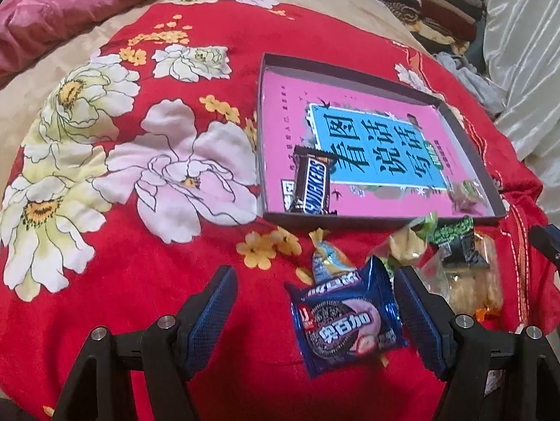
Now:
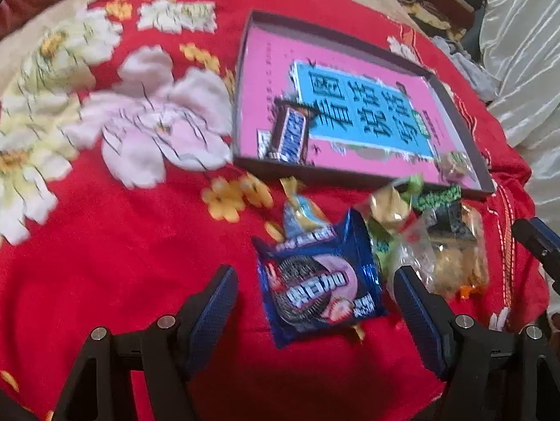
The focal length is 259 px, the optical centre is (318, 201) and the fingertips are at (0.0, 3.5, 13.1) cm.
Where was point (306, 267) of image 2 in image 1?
[335, 309]
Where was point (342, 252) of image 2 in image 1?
[366, 295]
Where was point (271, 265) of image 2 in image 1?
[305, 309]
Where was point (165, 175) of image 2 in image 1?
[201, 230]
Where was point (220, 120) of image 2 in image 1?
[245, 171]
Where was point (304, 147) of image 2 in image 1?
[327, 196]
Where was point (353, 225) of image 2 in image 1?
[376, 270]
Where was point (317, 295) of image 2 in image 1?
[346, 333]
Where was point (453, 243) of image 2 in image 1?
[466, 272]
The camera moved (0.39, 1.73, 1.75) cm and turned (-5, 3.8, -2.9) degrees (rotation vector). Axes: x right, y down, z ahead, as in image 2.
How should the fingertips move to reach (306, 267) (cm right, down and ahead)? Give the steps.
Match in image 1: (335, 309)
Lens distortion: too large to triangulate
Depth ≈ 12.9 cm
Right of the camera = (x - centre x) · depth / focal length = (306 - 318) · 12.9 / 259 = -0.6 cm
Down from the camera = (y - centre y) · depth / focal length = (267 - 201) · 12.9 / 259 = 3.3 cm
Offset = (right, down, depth) - fingertips = (-0.6, 3.3, 12.9) - (0.0, 3.5, 13.1) = (-0.6, -0.2, -0.2) cm
Between the fingers? yes
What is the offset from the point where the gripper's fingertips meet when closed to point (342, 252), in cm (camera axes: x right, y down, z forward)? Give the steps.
Match in image 1: (366, 295)
Lens distortion: too large to triangulate
Depth ≈ 12.9 cm
Right of the camera = (x - centre x) · depth / focal length = (342 - 318) · 12.9 / 259 = 1.2 cm
Down from the camera = (y - centre y) · depth / focal length = (252 - 201) · 12.9 / 259 = 2.5 cm
Offset = (right, down, depth) - fingertips = (1.2, 2.5, 12.9) - (0.0, 3.5, 13.1) = (1.2, -1.0, -0.2) cm
Between the fingers? yes
